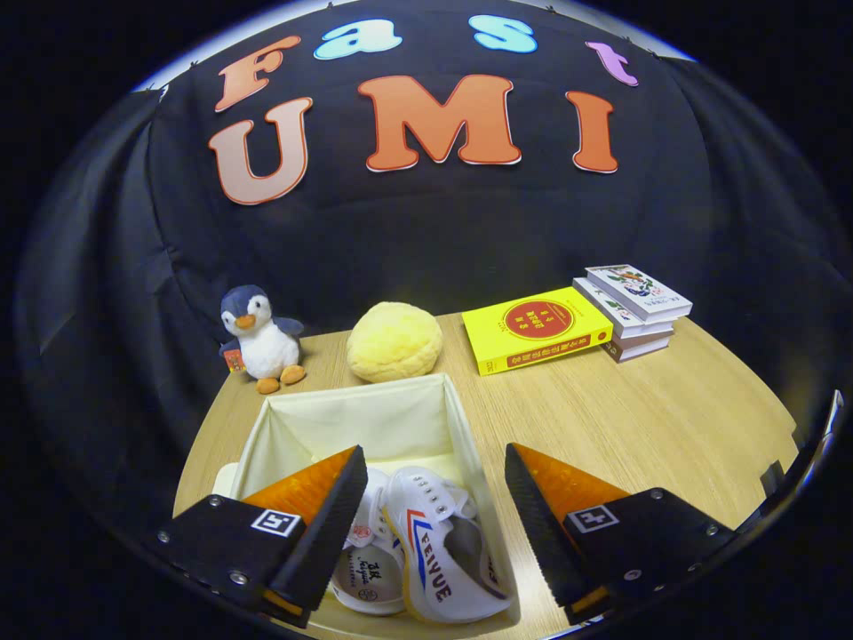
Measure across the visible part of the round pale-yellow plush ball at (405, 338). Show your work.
Real span ≈ 16.2 cm
Edge pixels: (345, 348), (441, 333)
Span in the image = √((441 − 345)² + (348 − 333)²) = 97 px
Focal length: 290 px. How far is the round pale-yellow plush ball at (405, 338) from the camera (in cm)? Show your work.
Depth = focal length × real span / span in the image = 290 × 16.2 / 97 = 48.4 cm
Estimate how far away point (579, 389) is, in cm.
42.9
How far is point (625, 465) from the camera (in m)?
0.286
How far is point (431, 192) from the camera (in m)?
0.596
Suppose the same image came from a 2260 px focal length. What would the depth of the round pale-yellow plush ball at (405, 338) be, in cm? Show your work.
Depth = focal length × real span / span in the image = 2260 × 16.2 / 97 = 377.4 cm
